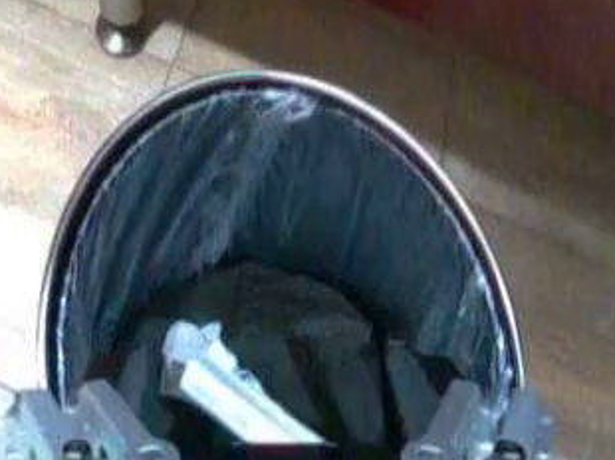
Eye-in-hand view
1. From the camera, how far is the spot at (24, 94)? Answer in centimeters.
Approximately 63.2 cm.
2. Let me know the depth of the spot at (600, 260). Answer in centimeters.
Roughly 73.5 cm from the viewpoint.
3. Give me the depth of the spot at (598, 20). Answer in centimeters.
Looks like 48.4 cm.
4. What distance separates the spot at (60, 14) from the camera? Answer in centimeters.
About 67.8 cm from the camera.
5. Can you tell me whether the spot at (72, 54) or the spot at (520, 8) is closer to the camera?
The spot at (520, 8) sits closer.
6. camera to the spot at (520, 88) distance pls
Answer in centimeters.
Roughly 80.2 cm.
